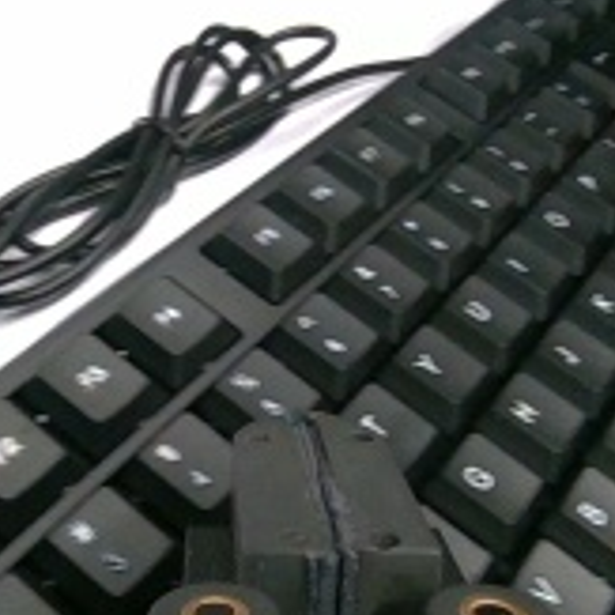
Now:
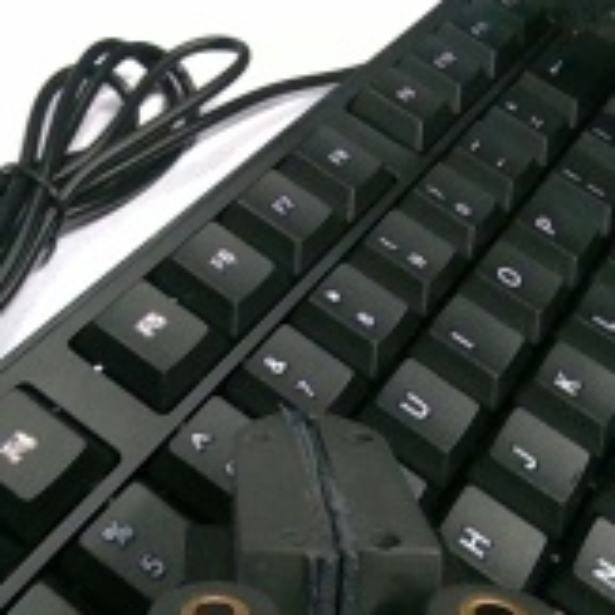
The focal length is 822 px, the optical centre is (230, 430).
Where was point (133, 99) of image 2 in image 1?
[236, 76]
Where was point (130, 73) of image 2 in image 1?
[233, 54]
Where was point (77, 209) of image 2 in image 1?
[193, 158]
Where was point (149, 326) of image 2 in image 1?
[262, 238]
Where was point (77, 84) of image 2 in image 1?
[193, 60]
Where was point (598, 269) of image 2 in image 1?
out of view
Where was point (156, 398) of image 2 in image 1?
[267, 292]
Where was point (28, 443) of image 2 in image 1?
[171, 314]
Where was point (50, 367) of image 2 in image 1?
[184, 266]
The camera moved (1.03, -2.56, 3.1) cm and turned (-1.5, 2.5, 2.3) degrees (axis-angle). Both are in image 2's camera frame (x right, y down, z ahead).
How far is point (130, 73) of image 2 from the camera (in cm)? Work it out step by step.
Same point in image 1: (233, 54)
Lens distortion: small
Corrected for the turn = (233, 54) rotated by (1.5, -2.5, -2.3) degrees = (181, 28)
Parallax in x = 181 - 130 = 51 px
Pixels from centre = 181 - 230 = -49 px
Depth = (focal length × move right - pixels from centre × move ahead) / parallax = (822 × 1.03 - (-49) × 3.1) / 51 = (846.66 - (-151.9)) / 51 = 998.56 / 51 = 19.6 cm
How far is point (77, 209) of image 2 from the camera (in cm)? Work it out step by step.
Same point in image 1: (193, 158)
Lens distortion: small
Corrected for the turn = (193, 158) rotated by (1.5, -2.5, -2.3) degrees = (145, 135)
Parallax in y = 135 - 209 = -74 px
Pixels from centre = 135 - 430 = -295 px
Depth = (focal length × move down - pixels from centre × move ahead) / parallax = (822 × (-2.56) - (-295) × 3.1) / (-74) = (-2104.32 - (-914.5)) / (-74) = -1189.82 / (-74) = 16.1 cm
